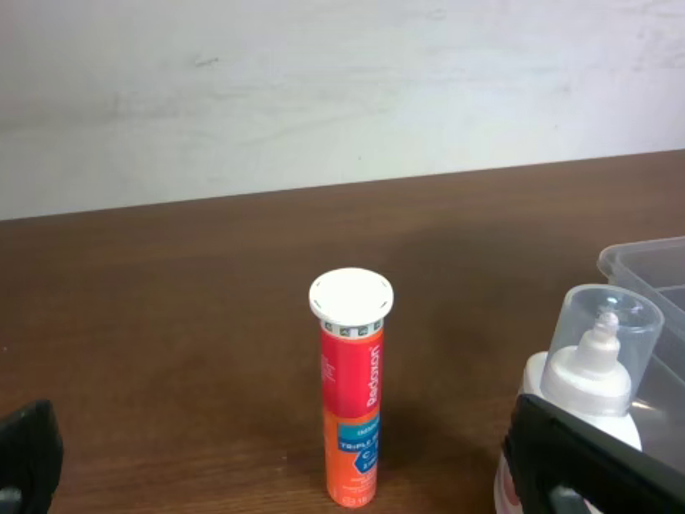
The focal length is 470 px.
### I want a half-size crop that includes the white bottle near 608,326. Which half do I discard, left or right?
left

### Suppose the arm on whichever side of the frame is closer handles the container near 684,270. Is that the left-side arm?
no

